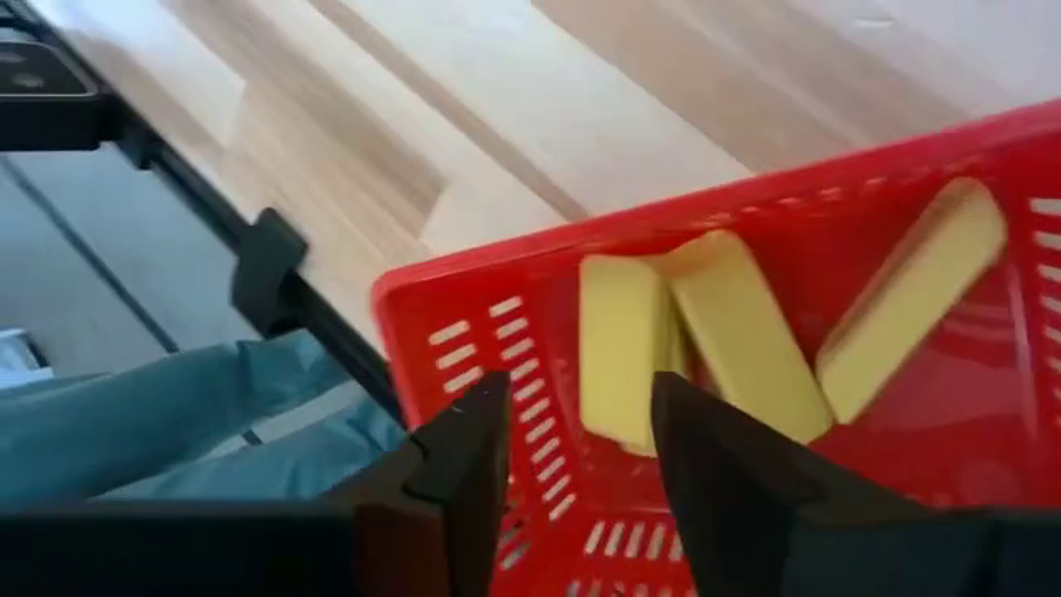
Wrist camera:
In a swap of the yellow eraser near column 952, row 242 and the yellow block near column 624, row 300, is the yellow block near column 624, row 300's trip across the image toward the left or right? -> right
In this photo, which way should my eyes move to go from the yellow block near column 624, row 300 to the yellow eraser near column 952, row 242, left or right? -> right
